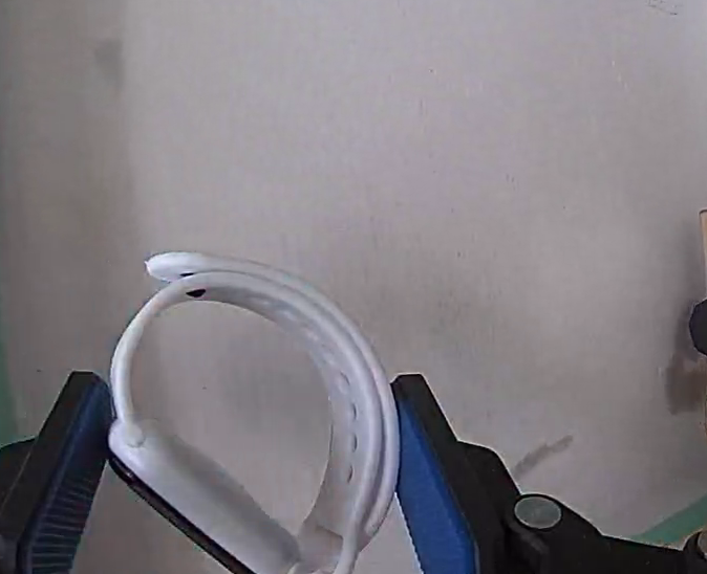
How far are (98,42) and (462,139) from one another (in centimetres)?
10.4

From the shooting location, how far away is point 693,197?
223 mm

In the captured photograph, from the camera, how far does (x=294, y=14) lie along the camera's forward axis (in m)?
0.161

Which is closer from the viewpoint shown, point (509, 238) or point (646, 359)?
point (509, 238)

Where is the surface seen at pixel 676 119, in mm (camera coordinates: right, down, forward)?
(126, -59, 220)

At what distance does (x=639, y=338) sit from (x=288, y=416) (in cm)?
12.6

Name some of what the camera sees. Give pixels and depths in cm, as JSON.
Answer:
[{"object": "white smartwatch", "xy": [248, 421], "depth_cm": 15.8}, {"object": "white tray", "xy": [436, 67], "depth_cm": 17.8}]

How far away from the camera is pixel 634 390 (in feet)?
0.687

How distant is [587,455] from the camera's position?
202 mm

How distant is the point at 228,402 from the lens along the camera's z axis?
156 mm

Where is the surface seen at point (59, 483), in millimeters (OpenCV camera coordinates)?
(-39, 28, 80)

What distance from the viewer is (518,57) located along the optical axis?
19.0 cm

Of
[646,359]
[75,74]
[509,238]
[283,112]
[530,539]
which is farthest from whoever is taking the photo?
[646,359]

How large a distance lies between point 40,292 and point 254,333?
53 millimetres

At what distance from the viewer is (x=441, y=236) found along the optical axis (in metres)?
0.178

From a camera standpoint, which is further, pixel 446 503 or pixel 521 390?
pixel 521 390

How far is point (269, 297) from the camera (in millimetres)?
108

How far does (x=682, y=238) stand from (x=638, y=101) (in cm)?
5.3
